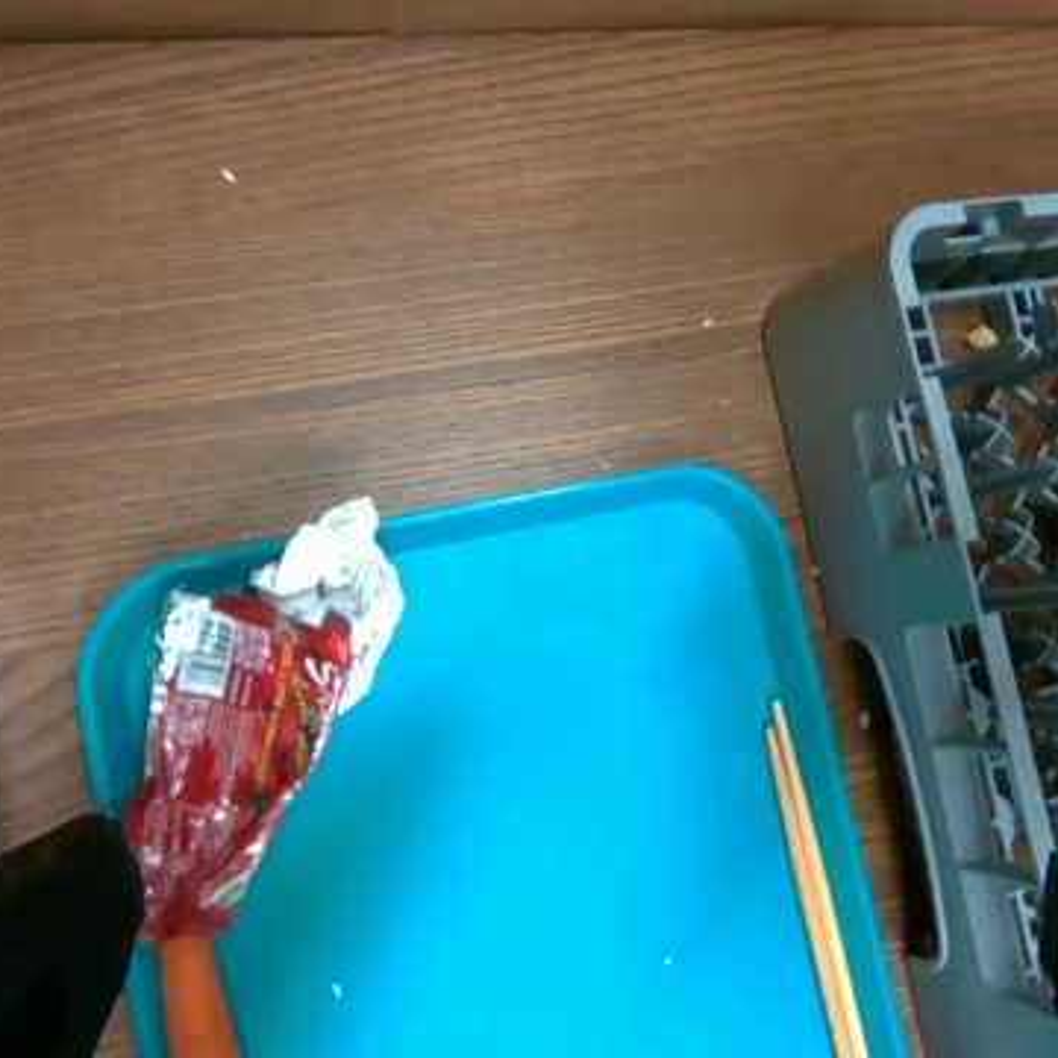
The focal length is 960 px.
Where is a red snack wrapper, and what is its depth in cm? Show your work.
Position in the image: (254, 671)
Edge pixels: (201, 934), (264, 604)
Apparent size = sqrt((264 - 201)^2 + (934 - 604)^2) = 336 px
True size: about 12.4 cm
Depth = focal length * true size / apparent size = 960 * 12.4 / 336 = 35.4 cm
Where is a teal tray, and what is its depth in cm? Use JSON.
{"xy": [521, 897], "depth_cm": 40.5}
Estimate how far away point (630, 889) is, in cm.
41.8
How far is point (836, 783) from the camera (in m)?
0.440
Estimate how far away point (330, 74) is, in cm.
43.7
